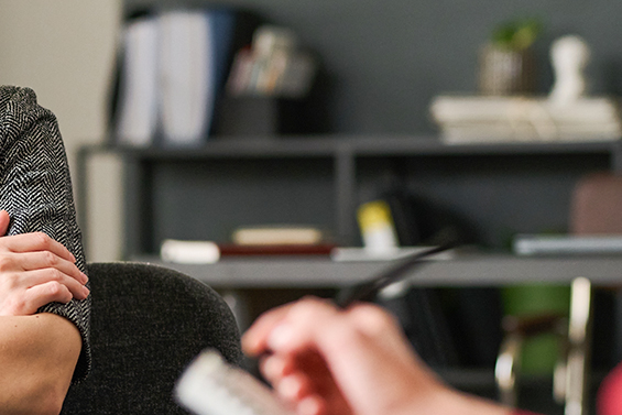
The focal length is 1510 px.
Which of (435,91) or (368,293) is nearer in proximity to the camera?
(368,293)

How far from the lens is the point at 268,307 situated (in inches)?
140

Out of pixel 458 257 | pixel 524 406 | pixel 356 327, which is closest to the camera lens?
pixel 356 327

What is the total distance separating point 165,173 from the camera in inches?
181

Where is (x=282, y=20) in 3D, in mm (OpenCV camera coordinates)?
(-86, -557, 4523)

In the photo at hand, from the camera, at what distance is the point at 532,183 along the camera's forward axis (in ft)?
14.3

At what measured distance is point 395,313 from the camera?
420cm

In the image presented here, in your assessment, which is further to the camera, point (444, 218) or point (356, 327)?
point (444, 218)

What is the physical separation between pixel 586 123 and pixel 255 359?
1.13 meters

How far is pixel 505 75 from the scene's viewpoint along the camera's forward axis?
421cm

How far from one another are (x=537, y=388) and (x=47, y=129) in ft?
9.44

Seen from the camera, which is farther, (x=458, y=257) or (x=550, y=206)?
(x=550, y=206)

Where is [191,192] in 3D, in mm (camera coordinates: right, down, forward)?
(-367, -47, 4601)

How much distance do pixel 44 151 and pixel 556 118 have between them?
2.65 m

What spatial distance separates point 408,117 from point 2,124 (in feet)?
9.51

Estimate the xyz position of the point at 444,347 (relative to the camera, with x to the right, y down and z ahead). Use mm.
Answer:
(368, 388, 4198)

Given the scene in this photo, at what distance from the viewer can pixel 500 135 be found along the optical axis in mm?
4155

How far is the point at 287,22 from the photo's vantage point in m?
4.52

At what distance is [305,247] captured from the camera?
10.0 ft

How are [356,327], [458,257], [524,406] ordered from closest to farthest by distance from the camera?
[356,327] < [458,257] < [524,406]

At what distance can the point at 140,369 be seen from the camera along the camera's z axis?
1676 millimetres

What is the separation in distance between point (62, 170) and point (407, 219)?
2.59 metres

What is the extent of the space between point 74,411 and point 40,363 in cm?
24
